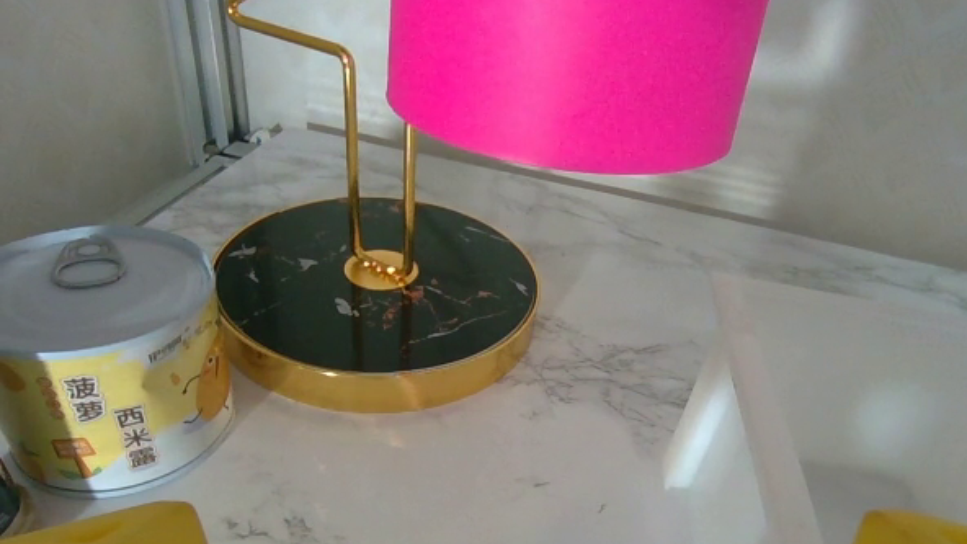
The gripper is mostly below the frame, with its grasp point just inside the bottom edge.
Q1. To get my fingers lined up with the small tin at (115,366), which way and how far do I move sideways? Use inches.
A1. left by 4.9 inches

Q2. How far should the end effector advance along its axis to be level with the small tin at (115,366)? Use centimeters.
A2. approximately 9.0 centimeters

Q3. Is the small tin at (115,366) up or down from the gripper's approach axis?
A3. down

